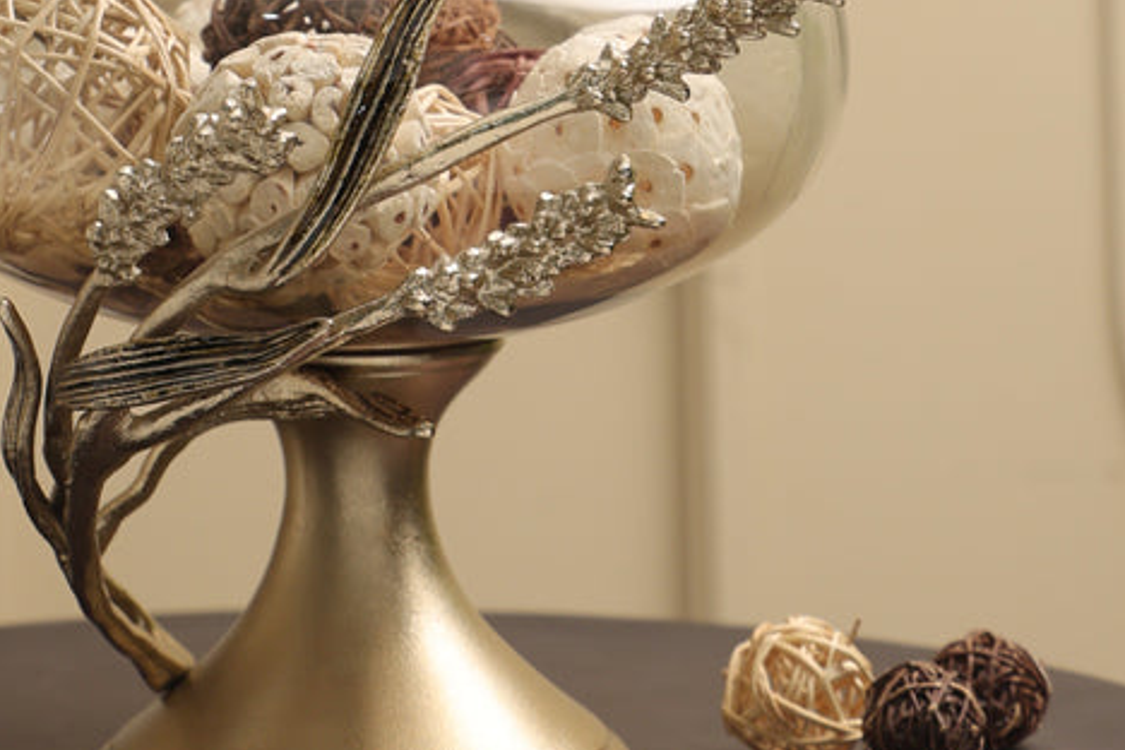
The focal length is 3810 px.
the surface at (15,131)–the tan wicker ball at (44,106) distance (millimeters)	13
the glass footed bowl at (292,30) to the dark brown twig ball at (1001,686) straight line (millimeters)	274
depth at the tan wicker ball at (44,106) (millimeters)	929
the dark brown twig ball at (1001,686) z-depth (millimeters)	1027
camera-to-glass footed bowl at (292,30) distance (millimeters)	927
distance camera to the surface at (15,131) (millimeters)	937
